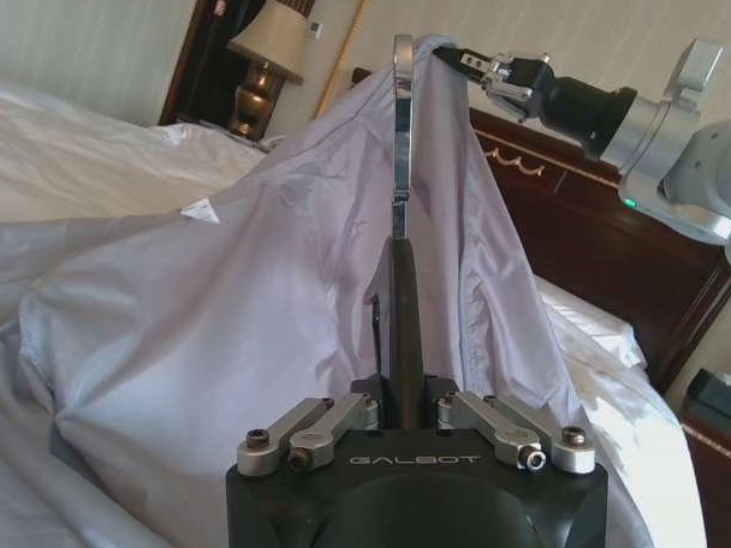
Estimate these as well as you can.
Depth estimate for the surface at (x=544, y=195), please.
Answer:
About 1.95 m from the camera.
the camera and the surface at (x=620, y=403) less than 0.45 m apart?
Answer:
no
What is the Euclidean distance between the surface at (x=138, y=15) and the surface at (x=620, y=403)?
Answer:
Around 3.77 m.
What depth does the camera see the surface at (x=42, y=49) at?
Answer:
The camera is 3.01 m from the surface at (x=42, y=49).
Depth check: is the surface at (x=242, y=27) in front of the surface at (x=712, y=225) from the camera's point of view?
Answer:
no
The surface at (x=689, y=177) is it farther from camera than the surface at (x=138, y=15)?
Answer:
no
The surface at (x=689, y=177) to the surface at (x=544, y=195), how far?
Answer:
Around 1.63 m, point to point.
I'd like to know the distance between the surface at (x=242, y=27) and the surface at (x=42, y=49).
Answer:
It comes to 1.31 m.
